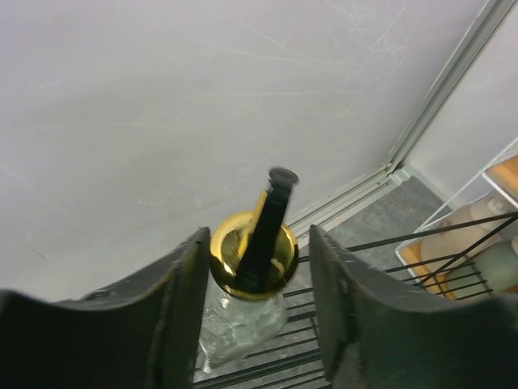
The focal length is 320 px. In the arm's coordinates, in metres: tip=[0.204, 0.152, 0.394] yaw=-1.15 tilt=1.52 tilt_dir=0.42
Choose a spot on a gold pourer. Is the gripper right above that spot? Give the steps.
Gold pourer: pixel (254, 249)
Going straight down, the gripper lands at: (258, 236)
Offset right in the picture ≈ -0.003 m
Offset up in the picture ≈ -0.012 m
Picture right, in the arm's axes = (cos(yaw), sin(yaw)) = (cos(-1.15), sin(-1.15)) = (0.408, -0.913)
Picture up, in the arm's axes = (-sin(yaw), cos(yaw)) = (0.913, 0.408)
Move = offset right × picture right + offset up × picture up = -0.003 × (0.408, -0.913) + (-0.012) × (0.913, 0.408) = (-0.012, -0.002) m
New position = tip + move = (0.204, 0.152) + (-0.012, -0.002) = (0.192, 0.150) m
Distance to move = √((-0.012)² + (-0.002)²) = 0.012 m
Lined up (within 0.02 m)? 0.012 < 0.02, so yes
